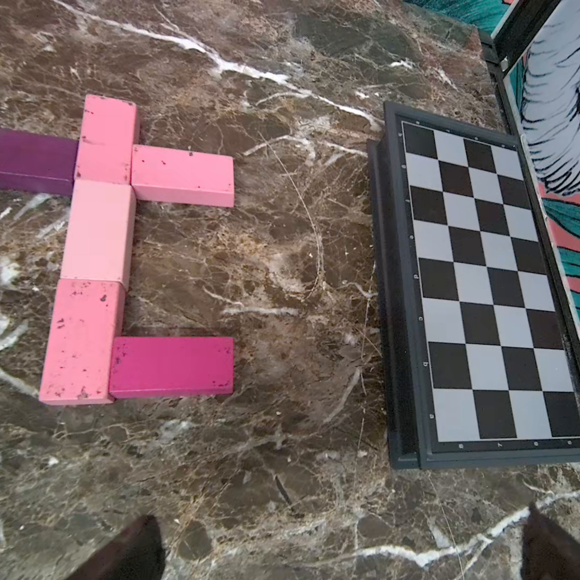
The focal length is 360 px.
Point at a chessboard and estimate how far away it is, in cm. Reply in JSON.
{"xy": [485, 286], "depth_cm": 25.0}
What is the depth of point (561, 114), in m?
0.41
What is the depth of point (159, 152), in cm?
22.8
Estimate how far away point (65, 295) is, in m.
0.19
